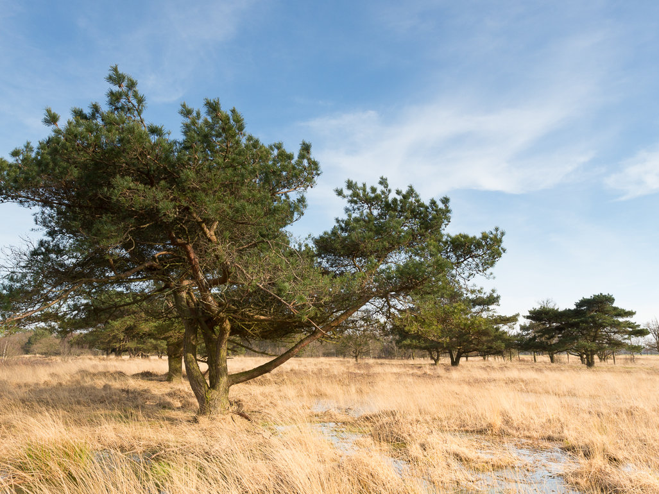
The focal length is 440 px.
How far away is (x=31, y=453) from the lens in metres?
5.84

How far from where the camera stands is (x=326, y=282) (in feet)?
27.1

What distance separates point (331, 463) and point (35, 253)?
710 centimetres

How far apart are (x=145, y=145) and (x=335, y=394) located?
11.4 meters

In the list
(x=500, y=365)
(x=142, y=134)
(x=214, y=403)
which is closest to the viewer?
(x=142, y=134)

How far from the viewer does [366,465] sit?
5404mm

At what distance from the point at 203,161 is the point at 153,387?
13.0 m

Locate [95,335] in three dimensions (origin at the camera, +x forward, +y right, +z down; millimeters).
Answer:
(26479, -13928, 5260)

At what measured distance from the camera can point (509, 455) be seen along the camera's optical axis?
687 centimetres

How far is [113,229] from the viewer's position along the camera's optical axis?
709cm

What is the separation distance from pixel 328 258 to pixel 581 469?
271 inches

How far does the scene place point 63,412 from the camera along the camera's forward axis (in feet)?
33.0

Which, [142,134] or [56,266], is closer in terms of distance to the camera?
[142,134]

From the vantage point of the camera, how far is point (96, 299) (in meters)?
10.3

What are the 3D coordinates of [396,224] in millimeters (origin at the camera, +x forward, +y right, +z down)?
(9596, 1449, -476)

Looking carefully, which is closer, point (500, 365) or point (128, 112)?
point (128, 112)

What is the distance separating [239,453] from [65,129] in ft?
17.9

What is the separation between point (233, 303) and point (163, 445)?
306 cm

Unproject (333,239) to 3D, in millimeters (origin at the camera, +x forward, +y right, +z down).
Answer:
(10554, 113, -172)

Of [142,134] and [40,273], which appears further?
[40,273]

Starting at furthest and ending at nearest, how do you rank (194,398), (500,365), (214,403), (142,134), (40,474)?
(500,365), (194,398), (214,403), (142,134), (40,474)

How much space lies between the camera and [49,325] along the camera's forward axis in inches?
415

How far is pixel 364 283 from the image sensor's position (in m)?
8.86
